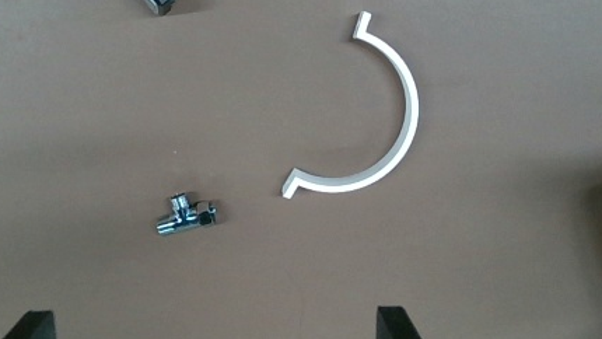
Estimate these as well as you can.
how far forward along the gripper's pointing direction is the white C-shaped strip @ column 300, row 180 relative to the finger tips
About 36.9 centimetres.

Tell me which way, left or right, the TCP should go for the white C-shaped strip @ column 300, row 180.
Right.

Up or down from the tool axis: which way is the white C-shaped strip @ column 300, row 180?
Down.

